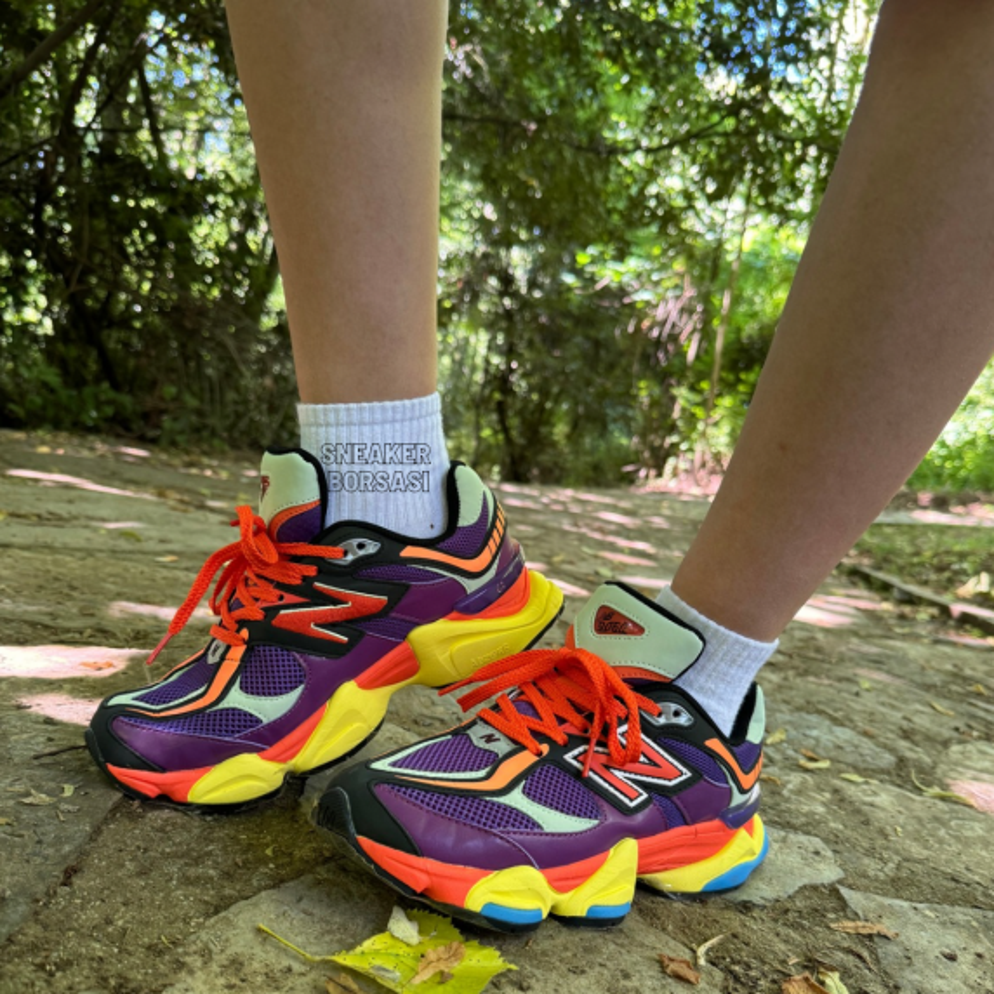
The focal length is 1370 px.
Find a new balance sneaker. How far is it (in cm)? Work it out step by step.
Position in the image: (317, 638)
Edge pixels: (101, 767), (504, 530)
Size in the image = sqrt((504 - 101)^2 + (767 - 530)^2) = 468 px
Actual size: about 24.6 cm
Distance from the camera = focal length * actual size / size in the image = 1370 * 24.6 / 468 = 72.0 cm
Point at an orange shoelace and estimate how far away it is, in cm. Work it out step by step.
Position in the image: (562, 699)
Edge pixels: (454, 683), (657, 713)
Size in the image = sqrt((657 - 454)^2 + (713 - 683)^2) = 205 px
Actual size: about 10.4 cm
Distance from the camera = focal length * actual size / size in the image = 1370 * 10.4 / 205 = 69.5 cm
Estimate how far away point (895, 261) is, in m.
0.63
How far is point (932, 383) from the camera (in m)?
0.64
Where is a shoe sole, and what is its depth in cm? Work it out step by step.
Position in the image: (358, 702)
Edge pixels: (132, 796), (560, 598)
Size in the image = sqrt((560 - 132)^2 + (796 - 598)^2) = 472 px
Actual size: about 25.2 cm
Distance from the camera = focal length * actual size / size in the image = 1370 * 25.2 / 472 = 73.1 cm
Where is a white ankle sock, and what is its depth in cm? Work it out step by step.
Position in the image: (381, 461)
Edge pixels: (299, 404), (445, 515)
Size in the image = sqrt((445 - 299)^2 + (515 - 404)^2) = 183 px
Actual size: about 10.0 cm
Distance from the camera = focal length * actual size / size in the image = 1370 * 10.0 / 183 = 74.9 cm
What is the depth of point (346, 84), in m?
0.69
